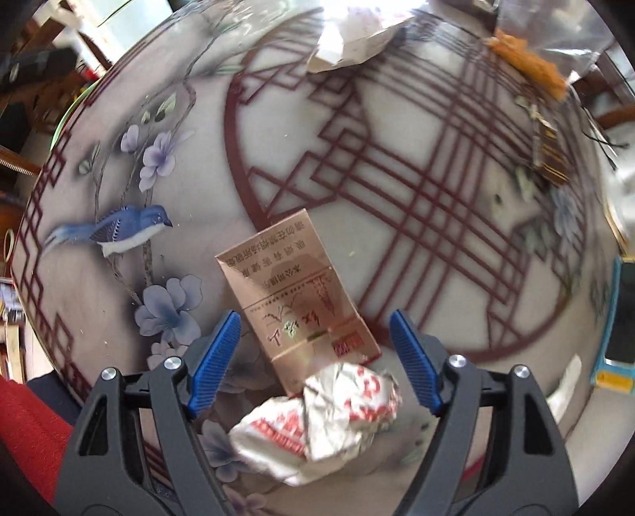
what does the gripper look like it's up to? Reaching to pick up items, maybe clearing the table
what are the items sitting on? A round table with a floral and lattice pattern
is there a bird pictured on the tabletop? Yes, a blue bird is pictured on the left side of the tabletop.
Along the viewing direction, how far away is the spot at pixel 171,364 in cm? 6.8 centimeters from the camera.
